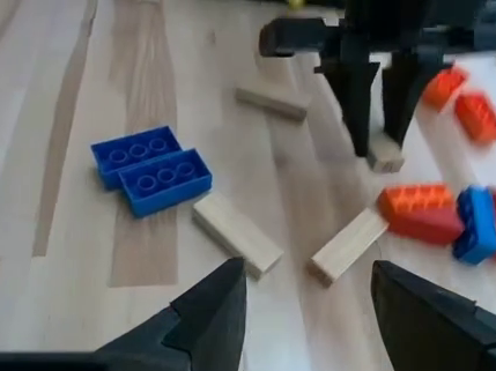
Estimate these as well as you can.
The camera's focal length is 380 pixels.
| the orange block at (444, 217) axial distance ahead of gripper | 19.7 cm. |
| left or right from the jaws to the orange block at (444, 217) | Right. |
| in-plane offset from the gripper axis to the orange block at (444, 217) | Right 12.9 cm, down 6.3 cm. |
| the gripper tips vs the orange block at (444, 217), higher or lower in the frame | Lower. |
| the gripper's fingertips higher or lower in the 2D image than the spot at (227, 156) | Lower. |
